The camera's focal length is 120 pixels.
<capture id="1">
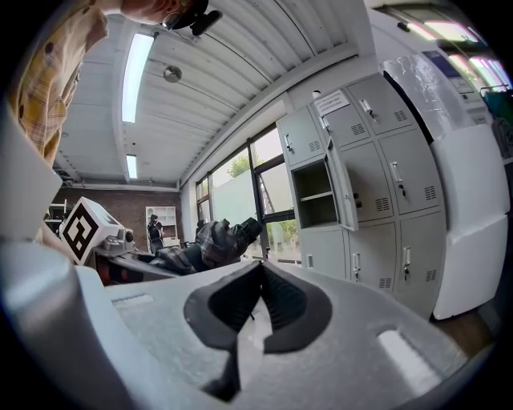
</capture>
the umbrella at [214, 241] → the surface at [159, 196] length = 489.1 cm.
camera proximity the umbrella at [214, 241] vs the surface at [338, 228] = The umbrella at [214, 241].
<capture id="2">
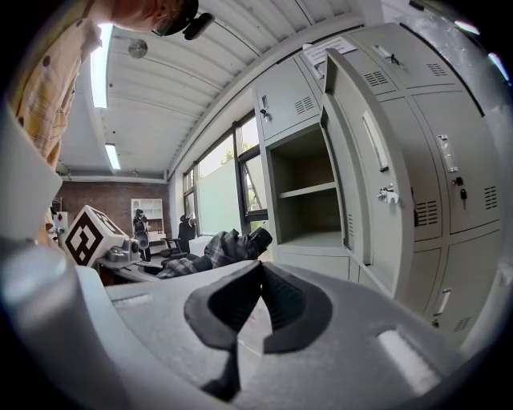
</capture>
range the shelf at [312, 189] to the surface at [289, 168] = 30.8 cm.
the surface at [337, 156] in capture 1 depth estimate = 48.7 cm.
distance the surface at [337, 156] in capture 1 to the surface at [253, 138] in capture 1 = 201.7 cm.
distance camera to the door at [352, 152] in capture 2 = 20.1 cm.
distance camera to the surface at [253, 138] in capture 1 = 217.0 cm.
